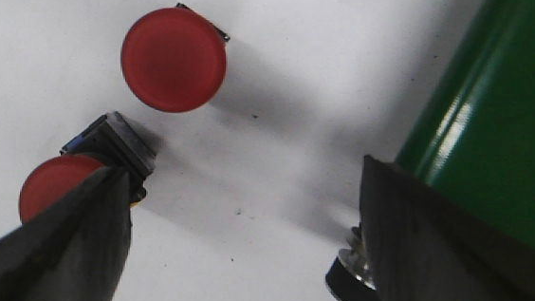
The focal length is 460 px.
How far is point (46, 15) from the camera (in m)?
0.236
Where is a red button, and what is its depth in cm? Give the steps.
Position in the image: (173, 49)
Edges: (121, 59), (226, 59)
Size in pixels = 226 − 121 = 105 px
True size ≈ 3.8 cm
Distance = focal length × true size / size in pixels = 460 × 3.8 / 105 = 16.6 cm
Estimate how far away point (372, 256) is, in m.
0.115
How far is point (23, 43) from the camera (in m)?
0.237
